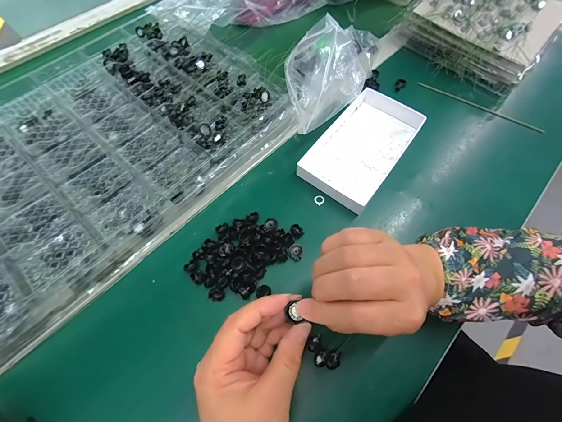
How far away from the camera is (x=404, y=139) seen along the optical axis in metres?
0.386

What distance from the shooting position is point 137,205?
32.2 cm

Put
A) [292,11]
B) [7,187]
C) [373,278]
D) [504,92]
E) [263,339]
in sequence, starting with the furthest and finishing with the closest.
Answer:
[292,11], [504,92], [7,187], [263,339], [373,278]

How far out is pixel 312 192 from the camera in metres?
0.358

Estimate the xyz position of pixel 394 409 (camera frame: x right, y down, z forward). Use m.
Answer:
(0.106, 0.183, 0.261)

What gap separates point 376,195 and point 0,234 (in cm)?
42.2

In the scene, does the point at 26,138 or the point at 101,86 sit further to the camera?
the point at 101,86

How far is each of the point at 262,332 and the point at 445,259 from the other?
0.167m

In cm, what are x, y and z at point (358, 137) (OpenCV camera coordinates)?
(11.3, -10.7, 39.3)

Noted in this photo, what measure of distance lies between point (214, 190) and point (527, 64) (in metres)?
0.486

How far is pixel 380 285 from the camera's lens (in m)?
0.171

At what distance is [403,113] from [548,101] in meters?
0.263

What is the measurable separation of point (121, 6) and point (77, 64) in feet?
0.756

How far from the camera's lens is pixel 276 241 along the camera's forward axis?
32.5 cm

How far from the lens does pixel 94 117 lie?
39.1 cm

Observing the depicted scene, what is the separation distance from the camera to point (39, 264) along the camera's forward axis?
0.295 m

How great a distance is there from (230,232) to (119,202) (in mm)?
128

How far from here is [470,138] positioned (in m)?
0.385

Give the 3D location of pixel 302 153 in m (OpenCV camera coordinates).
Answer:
(0.031, -0.081, 0.382)

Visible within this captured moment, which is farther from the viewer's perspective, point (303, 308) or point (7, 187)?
point (7, 187)

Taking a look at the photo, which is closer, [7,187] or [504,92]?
[7,187]

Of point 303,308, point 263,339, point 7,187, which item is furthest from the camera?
point 7,187

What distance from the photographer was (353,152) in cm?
38.2
